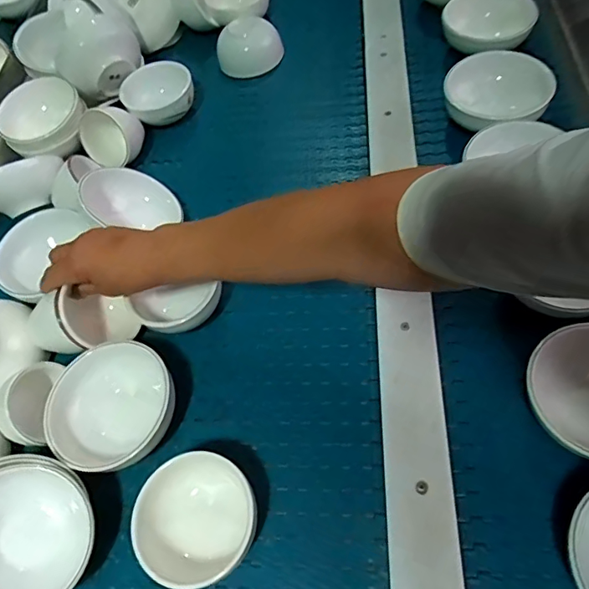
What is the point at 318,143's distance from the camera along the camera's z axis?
2.110ft

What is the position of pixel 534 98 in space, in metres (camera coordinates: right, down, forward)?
(0.298, -0.244, 0.602)

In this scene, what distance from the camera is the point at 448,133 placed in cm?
61.0

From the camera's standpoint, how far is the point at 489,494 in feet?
1.344

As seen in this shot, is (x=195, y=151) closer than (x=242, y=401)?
No

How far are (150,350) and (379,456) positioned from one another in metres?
0.235

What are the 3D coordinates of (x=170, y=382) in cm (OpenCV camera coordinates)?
(-11.8, 8.4, 46.2)

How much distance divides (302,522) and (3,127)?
0.637 meters

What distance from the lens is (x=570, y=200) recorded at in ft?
0.767

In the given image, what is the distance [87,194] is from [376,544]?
486mm

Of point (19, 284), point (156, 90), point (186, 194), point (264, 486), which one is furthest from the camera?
point (156, 90)

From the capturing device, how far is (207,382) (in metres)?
0.495

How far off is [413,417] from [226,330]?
0.211m

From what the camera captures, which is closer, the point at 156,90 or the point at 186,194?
the point at 186,194

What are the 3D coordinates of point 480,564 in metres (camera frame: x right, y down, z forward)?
(0.148, 0.215, 0.387)

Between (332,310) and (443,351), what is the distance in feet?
0.392

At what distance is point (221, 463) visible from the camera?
0.408m

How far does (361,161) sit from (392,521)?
41.7 centimetres

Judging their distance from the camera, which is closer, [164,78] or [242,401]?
[242,401]

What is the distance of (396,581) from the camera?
38.3 cm

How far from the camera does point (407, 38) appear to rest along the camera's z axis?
702mm

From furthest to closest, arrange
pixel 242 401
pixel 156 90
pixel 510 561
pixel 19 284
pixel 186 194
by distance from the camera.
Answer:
1. pixel 156 90
2. pixel 186 194
3. pixel 19 284
4. pixel 242 401
5. pixel 510 561

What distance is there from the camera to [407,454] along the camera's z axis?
0.435m
